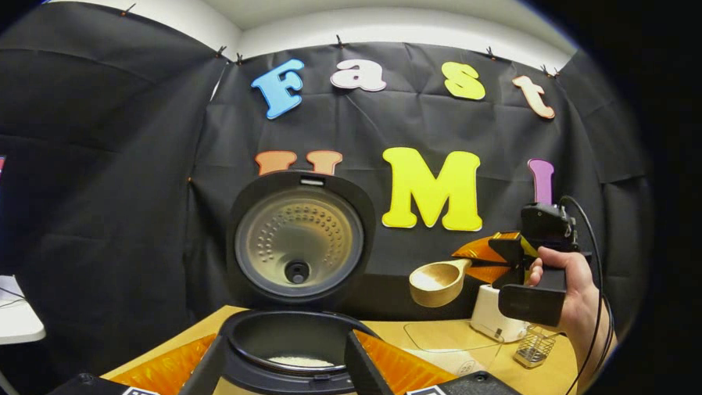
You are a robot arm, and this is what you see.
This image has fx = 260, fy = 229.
Of the spot at pixel x=392, y=76 and the spot at pixel x=288, y=372, which is a longer way from the camera?
spot at pixel x=392, y=76

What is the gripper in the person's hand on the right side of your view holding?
It is holding a wooden ladle or scoop.

Depth reading at the spot at pixel x=401, y=77? I need it in inches.
33.9

does the camera sit more than 10 inches from the spot at x=491, y=316
Return a boolean.
true

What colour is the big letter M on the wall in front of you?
Yellow.

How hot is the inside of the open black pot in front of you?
I can't tell its temperature from a photo.

Please report the distance between the lens and the spot at pixel x=372, y=346. I need it in inches.
4.6

